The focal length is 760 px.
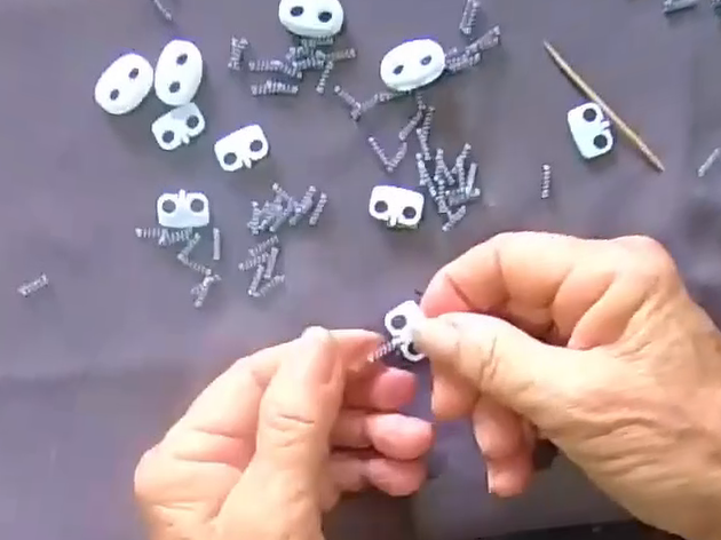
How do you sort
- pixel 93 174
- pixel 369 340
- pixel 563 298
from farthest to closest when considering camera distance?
pixel 93 174 > pixel 369 340 > pixel 563 298

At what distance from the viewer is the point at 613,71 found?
10.54 inches

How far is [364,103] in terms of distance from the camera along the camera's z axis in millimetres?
270

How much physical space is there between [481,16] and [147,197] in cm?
13.5

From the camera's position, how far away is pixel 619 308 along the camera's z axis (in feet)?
0.691

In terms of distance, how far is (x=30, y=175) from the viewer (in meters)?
0.274

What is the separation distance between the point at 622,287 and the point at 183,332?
152mm

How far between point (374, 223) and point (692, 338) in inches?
4.47

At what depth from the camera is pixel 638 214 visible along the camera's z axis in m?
0.265

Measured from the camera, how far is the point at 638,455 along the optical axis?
0.650 feet

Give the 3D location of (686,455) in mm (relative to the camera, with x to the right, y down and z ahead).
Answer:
(84, 48, 195)

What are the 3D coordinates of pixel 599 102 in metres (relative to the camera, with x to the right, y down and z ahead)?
(0.084, -0.059, 0.268)

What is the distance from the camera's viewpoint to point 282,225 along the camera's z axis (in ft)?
0.894

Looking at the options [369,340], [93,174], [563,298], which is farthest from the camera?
[93,174]

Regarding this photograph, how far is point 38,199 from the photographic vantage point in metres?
0.275

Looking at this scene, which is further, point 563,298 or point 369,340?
point 369,340

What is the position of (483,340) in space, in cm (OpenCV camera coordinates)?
(3.6, 2.1, 22.1)

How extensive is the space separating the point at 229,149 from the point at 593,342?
0.141 metres

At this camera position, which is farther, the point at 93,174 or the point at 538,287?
the point at 93,174

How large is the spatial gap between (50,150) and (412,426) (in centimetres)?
16.2

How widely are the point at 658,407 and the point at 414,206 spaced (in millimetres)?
110

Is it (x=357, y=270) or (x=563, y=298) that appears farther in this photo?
(x=357, y=270)

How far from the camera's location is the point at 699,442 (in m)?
0.194
